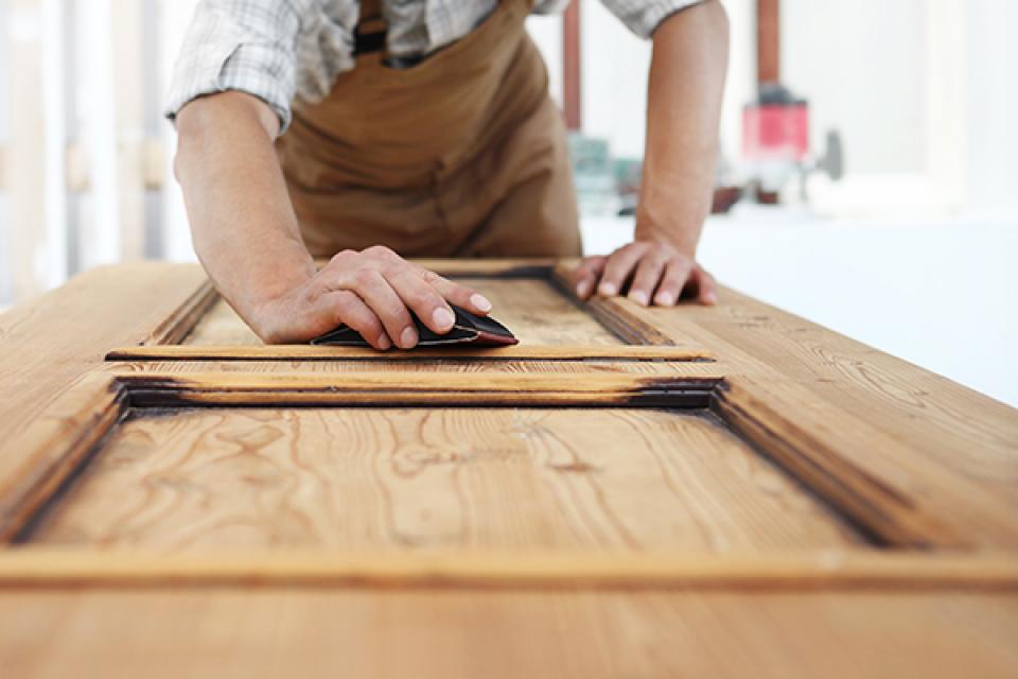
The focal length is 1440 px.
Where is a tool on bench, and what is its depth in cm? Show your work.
Pixel: (429, 338)
Edge pixels: (311, 341), (510, 332)
Span in pixels = √((510 − 311)² + (341 − 332)²) = 199 px
Real span ≈ 13.5 cm
Distance = focal length × real span / span in pixels = 1440 × 13.5 / 199 = 97.7 cm
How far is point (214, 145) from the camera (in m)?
1.122
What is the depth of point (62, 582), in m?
0.638
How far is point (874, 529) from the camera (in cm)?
70.3
